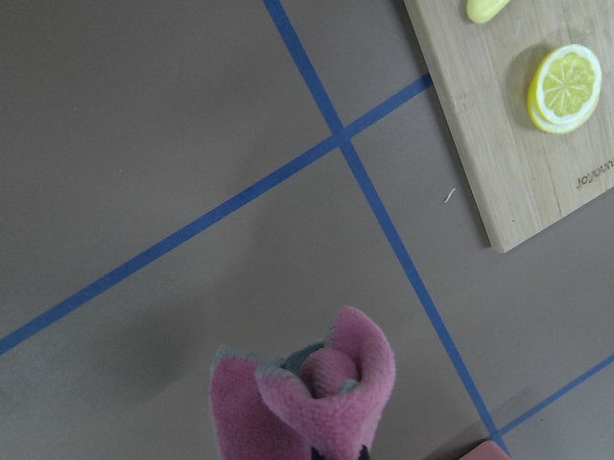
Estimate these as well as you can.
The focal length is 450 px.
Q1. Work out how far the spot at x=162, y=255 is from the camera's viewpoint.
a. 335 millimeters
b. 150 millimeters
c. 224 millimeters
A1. a

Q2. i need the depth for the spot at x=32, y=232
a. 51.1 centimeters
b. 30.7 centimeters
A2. b

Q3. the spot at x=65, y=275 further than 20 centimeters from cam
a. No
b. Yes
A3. b

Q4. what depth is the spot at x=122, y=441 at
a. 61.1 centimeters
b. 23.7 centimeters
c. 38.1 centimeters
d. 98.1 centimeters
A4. c

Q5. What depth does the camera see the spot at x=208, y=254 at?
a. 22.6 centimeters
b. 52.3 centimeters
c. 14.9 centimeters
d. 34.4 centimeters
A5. d

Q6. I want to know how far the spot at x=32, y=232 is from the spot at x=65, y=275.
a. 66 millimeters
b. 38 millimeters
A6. b

